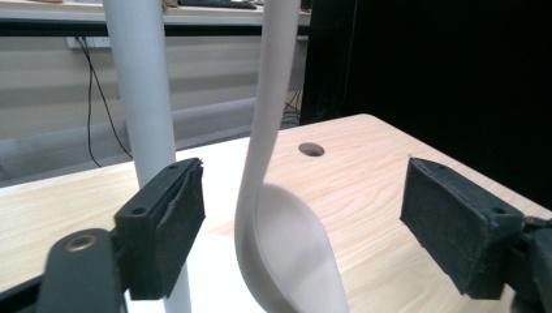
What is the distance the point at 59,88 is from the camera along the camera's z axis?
1.095 meters

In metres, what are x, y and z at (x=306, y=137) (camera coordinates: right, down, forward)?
(0.061, -0.038, 0.566)

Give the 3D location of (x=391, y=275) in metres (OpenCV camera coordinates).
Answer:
(0.130, 0.134, 0.318)

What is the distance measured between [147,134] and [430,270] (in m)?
0.346

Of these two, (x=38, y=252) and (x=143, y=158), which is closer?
(x=143, y=158)

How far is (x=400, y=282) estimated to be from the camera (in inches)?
12.26

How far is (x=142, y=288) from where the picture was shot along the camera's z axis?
68mm

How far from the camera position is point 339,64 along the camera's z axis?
140.3 cm

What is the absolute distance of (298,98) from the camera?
2.004 meters

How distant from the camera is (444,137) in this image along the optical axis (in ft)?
3.894

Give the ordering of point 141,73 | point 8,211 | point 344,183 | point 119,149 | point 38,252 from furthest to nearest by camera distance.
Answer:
point 119,149 > point 344,183 > point 8,211 > point 38,252 > point 141,73

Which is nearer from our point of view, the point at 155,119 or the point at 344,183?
the point at 155,119

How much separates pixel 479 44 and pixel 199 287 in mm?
1211

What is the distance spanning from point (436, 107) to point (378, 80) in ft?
1.053

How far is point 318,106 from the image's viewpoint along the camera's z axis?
5.008ft

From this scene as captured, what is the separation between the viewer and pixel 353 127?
24.76 inches

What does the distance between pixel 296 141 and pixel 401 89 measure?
0.966m
